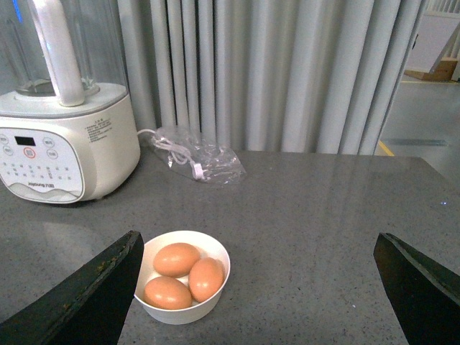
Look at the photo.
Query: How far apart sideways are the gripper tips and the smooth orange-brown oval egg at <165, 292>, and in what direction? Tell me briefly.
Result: About 7.9 cm left, I think.
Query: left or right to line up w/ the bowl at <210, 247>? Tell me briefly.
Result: Going by the photo, left.
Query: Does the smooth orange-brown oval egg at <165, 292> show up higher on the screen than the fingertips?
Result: No.
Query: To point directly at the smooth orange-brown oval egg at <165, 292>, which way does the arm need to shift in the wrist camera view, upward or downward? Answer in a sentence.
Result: Shift down, then it points at the smooth orange-brown oval egg at <165, 292>.
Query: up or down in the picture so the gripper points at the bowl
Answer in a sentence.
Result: Nudge it down.
